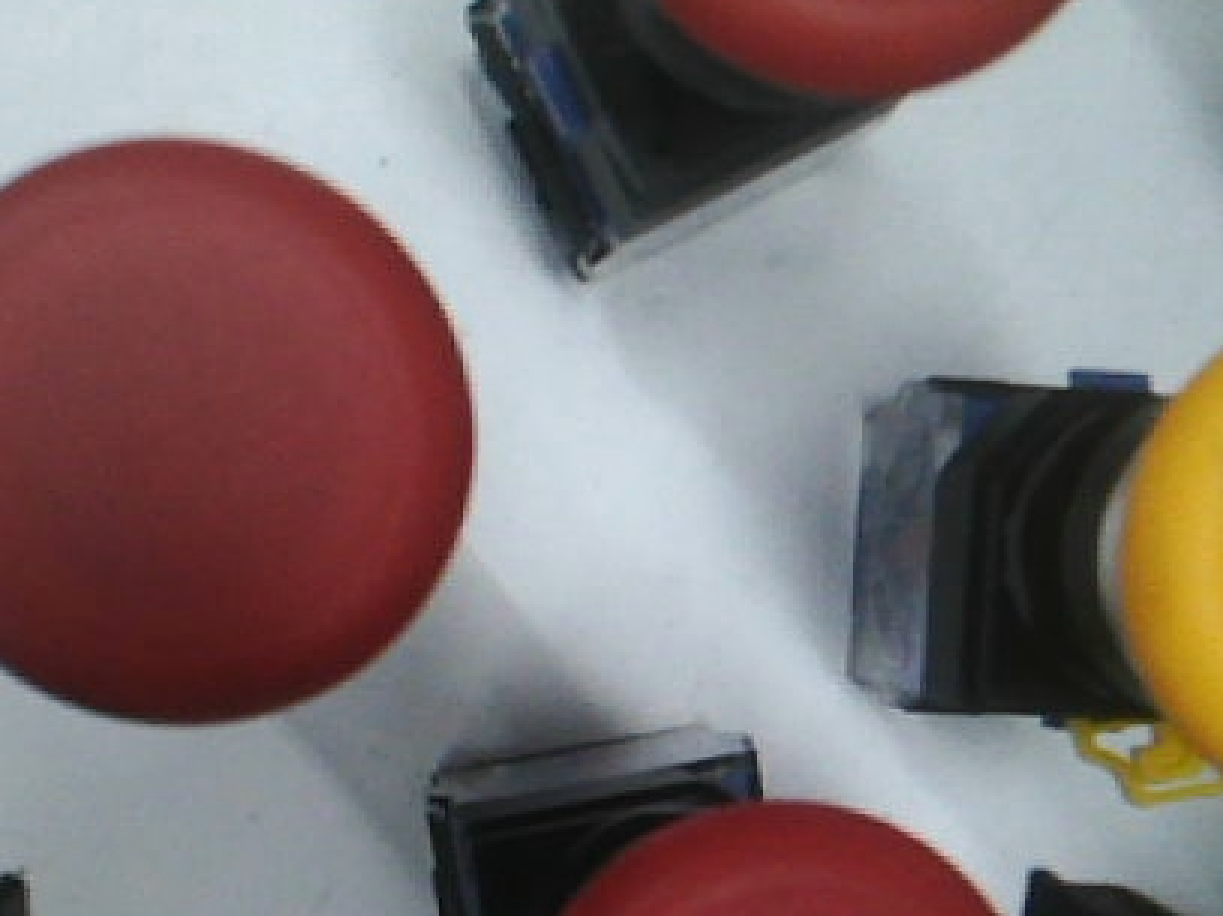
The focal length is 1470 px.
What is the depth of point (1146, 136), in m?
0.181
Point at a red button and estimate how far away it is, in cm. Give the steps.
Position in the image: (178, 436)
Edge pixels: (174, 142), (174, 719)
Size in pixels = 719 - 142 = 577 px
True size ~ 3.7 cm
Distance from the camera = focal length * true size / size in pixels = 1470 * 3.7 / 577 = 9.4 cm
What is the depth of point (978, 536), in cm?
15.0
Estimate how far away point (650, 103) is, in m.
0.133
